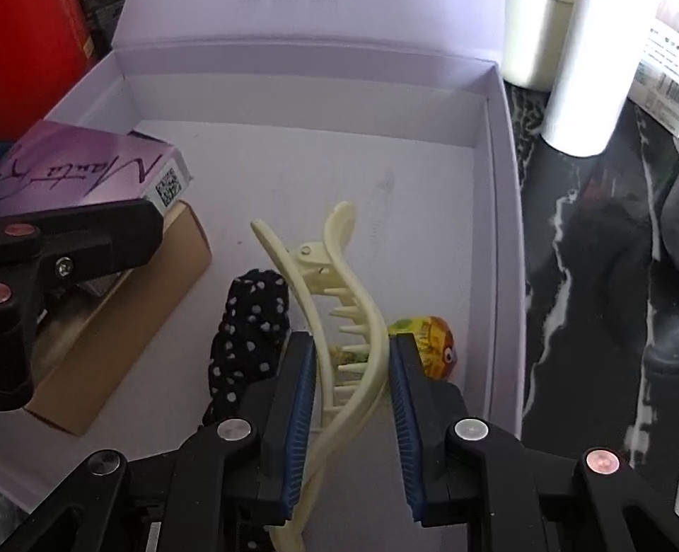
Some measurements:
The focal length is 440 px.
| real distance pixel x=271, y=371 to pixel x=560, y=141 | 8 inches. |
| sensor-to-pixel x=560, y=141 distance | 9 inches. |
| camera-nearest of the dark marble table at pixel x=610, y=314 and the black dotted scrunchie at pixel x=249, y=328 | The black dotted scrunchie. |
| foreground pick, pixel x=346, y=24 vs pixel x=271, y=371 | Pixel x=271, y=371. |
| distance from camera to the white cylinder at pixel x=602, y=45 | 7 inches. |
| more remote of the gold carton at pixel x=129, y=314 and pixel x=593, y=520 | The gold carton at pixel x=129, y=314. |
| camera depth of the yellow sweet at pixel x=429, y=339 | 5 inches. |
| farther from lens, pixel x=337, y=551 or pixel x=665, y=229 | Pixel x=665, y=229. |
